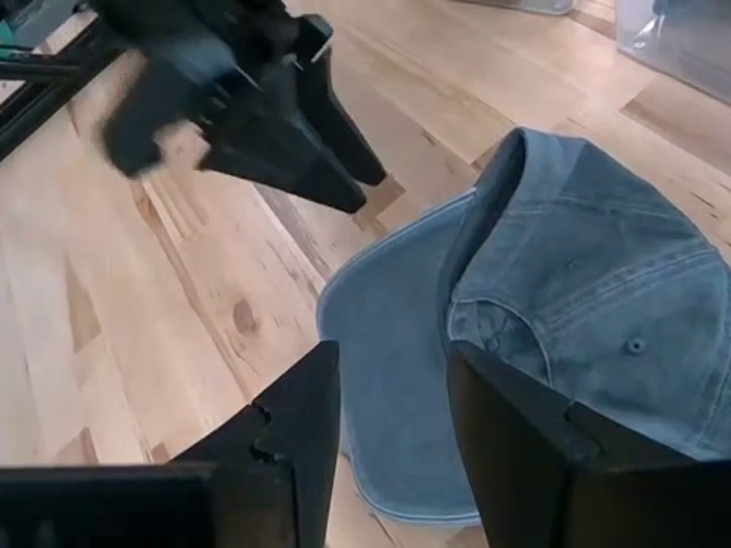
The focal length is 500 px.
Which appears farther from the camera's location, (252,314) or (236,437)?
(252,314)

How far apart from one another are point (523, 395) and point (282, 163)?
18.3 centimetres

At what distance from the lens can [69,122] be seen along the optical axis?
0.587 meters

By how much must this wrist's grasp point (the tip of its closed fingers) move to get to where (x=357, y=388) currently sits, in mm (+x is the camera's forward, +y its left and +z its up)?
(186, 13, -51)

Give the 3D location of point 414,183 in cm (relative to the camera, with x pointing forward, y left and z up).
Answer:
(36.5, -3.6, 6.7)

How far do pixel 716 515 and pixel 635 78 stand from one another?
36.4 cm

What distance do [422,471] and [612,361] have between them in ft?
0.370

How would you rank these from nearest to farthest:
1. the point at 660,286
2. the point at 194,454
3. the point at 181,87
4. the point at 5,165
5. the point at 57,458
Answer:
the point at 194,454 → the point at 181,87 → the point at 660,286 → the point at 57,458 → the point at 5,165

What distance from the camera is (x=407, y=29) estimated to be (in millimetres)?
433

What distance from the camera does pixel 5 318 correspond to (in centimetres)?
48.3

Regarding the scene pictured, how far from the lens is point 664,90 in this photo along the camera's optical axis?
12.63 inches

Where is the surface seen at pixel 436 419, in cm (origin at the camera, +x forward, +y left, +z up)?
(27.7, -4.0, -8.2)

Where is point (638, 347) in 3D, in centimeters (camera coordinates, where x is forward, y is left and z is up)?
(24.0, -13.3, -3.6)

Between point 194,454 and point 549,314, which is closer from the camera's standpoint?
point 194,454

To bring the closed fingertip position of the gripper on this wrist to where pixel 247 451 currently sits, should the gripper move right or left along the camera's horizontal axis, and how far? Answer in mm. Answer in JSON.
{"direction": "left", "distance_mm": 23}

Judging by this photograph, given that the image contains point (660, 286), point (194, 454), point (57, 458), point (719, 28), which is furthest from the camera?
point (57, 458)

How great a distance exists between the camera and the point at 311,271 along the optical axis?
0.368 metres

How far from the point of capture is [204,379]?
0.365m

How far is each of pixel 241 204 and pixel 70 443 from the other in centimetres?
23.8

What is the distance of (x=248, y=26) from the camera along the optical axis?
0.221 m

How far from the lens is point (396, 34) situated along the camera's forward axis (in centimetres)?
43.6

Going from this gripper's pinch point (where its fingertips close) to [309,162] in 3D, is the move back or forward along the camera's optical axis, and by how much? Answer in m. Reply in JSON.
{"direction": "forward", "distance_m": 0.127}

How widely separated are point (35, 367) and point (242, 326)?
0.732ft

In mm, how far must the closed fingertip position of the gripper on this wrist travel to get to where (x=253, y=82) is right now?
149

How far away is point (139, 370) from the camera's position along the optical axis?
391mm

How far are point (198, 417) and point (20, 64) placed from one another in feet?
1.627
